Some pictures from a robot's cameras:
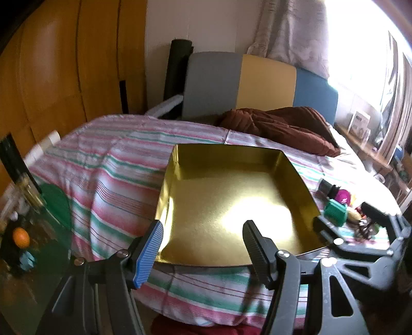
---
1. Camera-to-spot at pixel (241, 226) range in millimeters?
Approx. 269 millimetres
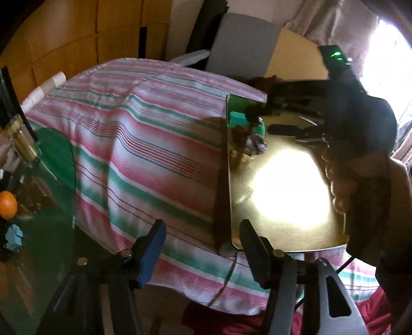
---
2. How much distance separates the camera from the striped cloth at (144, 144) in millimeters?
Approx. 236 millimetres
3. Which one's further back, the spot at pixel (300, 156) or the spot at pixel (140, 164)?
The spot at pixel (300, 156)
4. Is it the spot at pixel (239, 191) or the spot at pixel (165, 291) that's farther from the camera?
The spot at pixel (239, 191)
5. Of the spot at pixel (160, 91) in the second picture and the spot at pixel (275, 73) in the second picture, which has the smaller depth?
The spot at pixel (160, 91) in the second picture
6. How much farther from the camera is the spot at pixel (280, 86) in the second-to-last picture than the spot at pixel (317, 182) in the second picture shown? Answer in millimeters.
544 millimetres
